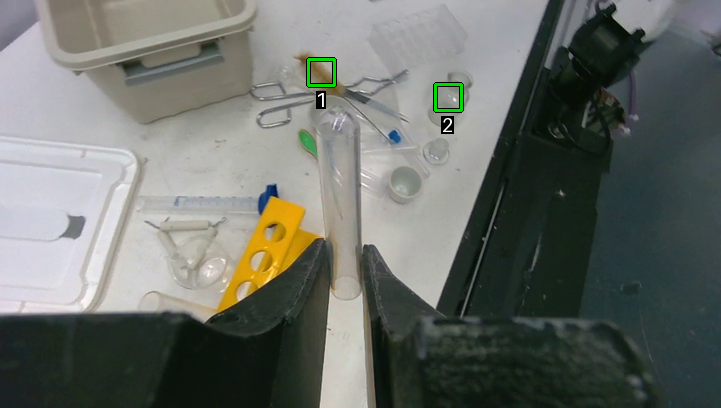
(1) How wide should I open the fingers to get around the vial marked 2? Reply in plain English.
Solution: I'd say 0.044 metres.
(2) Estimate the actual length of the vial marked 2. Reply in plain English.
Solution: I'd put the vial marked 2 at 0.085 metres.
